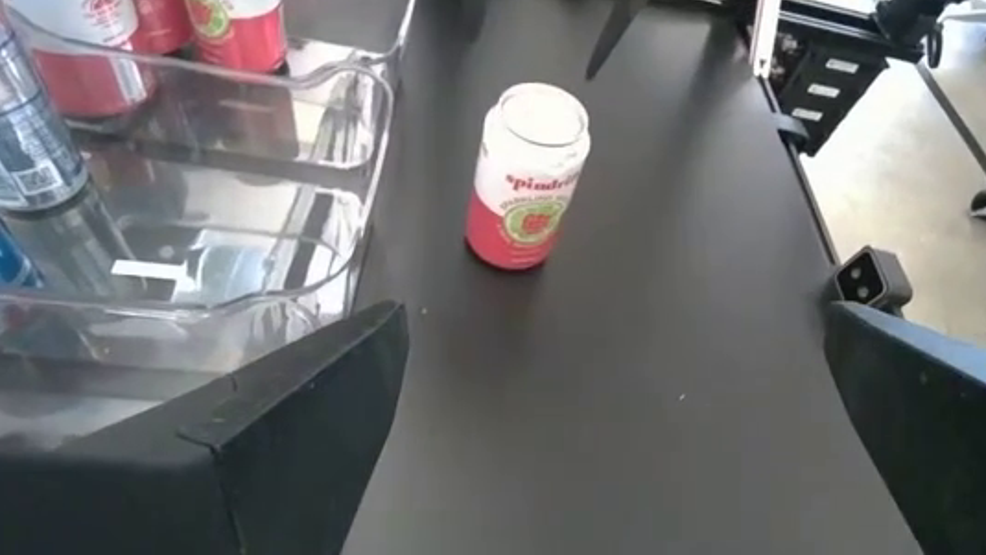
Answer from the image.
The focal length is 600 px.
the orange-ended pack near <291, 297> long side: no orange-ended pack in view
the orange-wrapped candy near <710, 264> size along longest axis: orange-wrapped candy not found
